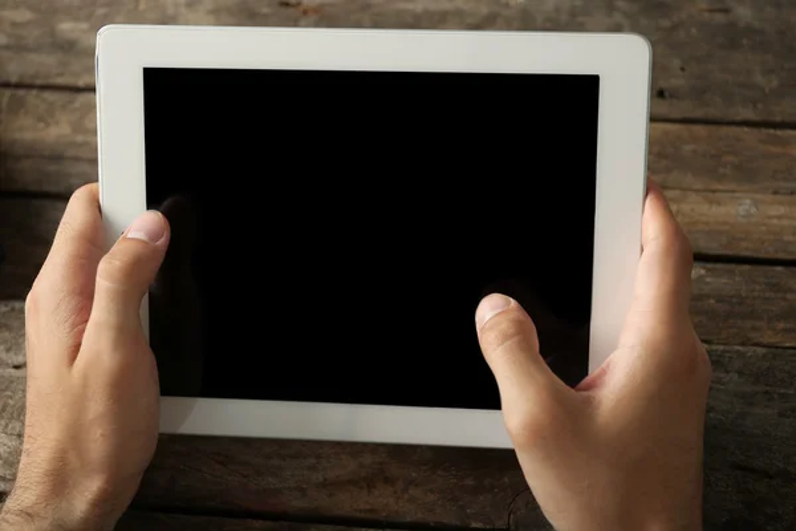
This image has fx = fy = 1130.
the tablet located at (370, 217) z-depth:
50 centimeters
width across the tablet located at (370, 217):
24 centimeters
